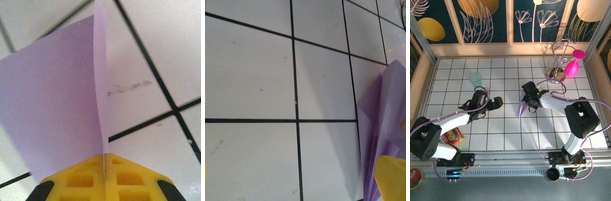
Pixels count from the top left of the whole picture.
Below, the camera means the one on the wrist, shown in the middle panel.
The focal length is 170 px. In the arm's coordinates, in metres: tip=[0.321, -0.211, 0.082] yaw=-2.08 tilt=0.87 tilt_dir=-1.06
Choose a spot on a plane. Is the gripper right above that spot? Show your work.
Plane: at (390, 122)
Spot straight below the gripper: (246, 156)
Offset right in the picture ≈ 0.191 m
Offset up in the picture ≈ 0.039 m
Picture right, in the arm's axes = (cos(yaw), sin(yaw)) = (cos(-2.08), sin(-2.08)) = (-0.487, -0.873)
Picture up, in the arm's axes = (-sin(yaw), cos(yaw)) = (0.873, -0.487)
Move = offset right × picture right + offset up × picture up = 0.191 × (-0.487, -0.873) + 0.039 × (0.873, -0.487) = (-0.059, -0.186) m
Goal = tip + move = (0.321, -0.211) + (-0.059, -0.186) = (0.262, -0.397) m
Length of the move = √((-0.059)² + (-0.186)²) = 0.195 m
Lined up (within 0.02 m)? 0.195 ≥ 0.02, so no
